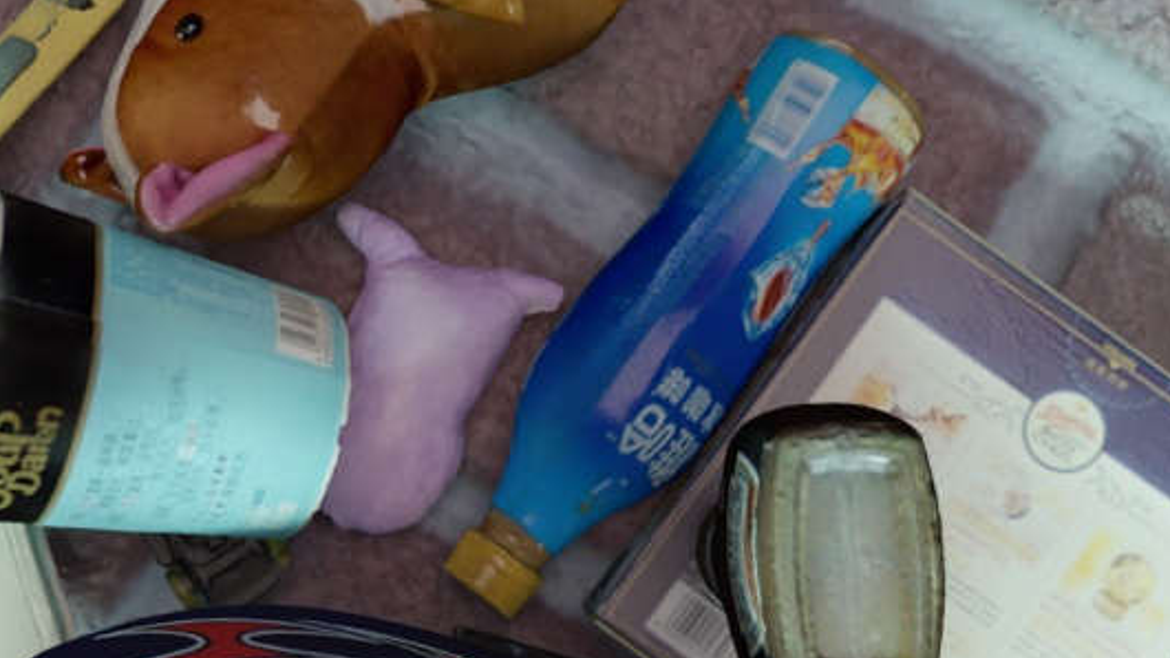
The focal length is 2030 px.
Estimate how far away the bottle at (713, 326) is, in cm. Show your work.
Edge pixels: (869, 62), (469, 592)
Actual size ≈ 22.4 cm
Size in the image = √((869 - 469)² + (592 - 62)²) = 664 px
Distance = focal length · actual size / size in the image = 2030 · 22.4 / 664 = 68.5 cm
